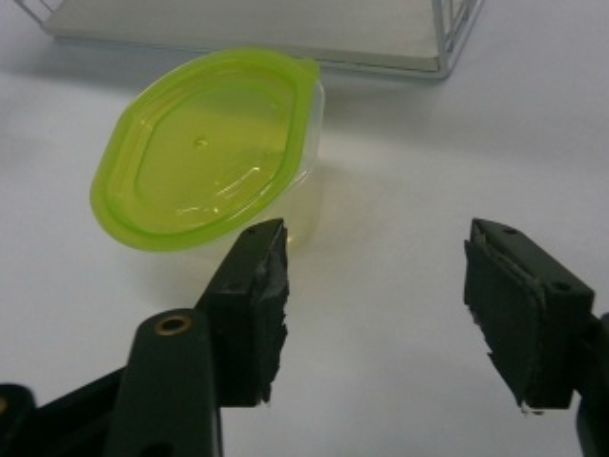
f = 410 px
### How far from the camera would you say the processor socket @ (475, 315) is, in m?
can't see any processor socket

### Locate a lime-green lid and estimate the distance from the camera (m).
(200, 143), 0.186m

